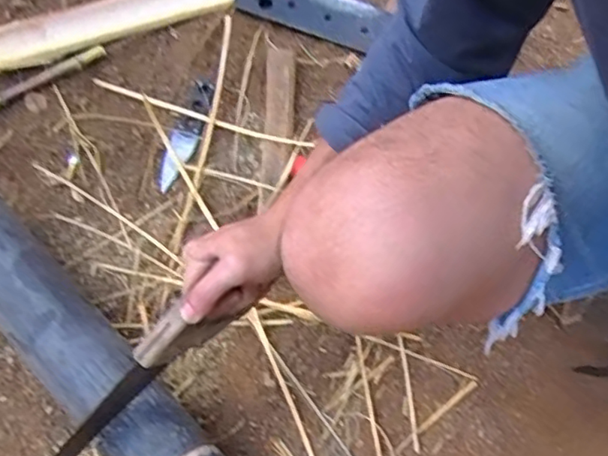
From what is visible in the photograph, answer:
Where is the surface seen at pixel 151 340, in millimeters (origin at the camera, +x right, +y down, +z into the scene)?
(-124, 92, 487)

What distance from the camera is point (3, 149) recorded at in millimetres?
763

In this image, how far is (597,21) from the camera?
0.30 meters

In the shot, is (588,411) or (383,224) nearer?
(383,224)

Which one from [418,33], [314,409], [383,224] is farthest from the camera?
[314,409]

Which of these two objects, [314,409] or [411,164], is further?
[314,409]

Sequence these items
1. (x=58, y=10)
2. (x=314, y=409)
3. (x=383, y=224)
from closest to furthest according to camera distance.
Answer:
(x=383, y=224) < (x=314, y=409) < (x=58, y=10)

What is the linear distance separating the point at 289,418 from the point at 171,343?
0.587 feet

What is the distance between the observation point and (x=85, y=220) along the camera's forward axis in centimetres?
71.9

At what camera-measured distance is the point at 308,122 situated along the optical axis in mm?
758

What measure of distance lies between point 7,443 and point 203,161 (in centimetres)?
37.1

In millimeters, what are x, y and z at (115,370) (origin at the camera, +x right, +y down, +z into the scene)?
(-177, 135, 565)

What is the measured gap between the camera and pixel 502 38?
0.43 m

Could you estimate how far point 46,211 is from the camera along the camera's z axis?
73.6 centimetres

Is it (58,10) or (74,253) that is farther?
(58,10)

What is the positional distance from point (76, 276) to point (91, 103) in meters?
0.24

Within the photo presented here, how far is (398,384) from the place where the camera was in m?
0.62

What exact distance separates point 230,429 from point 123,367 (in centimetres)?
12.7

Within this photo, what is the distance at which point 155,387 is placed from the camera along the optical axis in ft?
1.80

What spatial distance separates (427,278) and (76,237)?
1.737 ft

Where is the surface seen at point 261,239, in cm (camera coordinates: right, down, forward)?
(-3.3, 0.9, 47.1)

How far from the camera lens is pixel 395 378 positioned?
621 millimetres

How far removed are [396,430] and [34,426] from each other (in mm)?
374
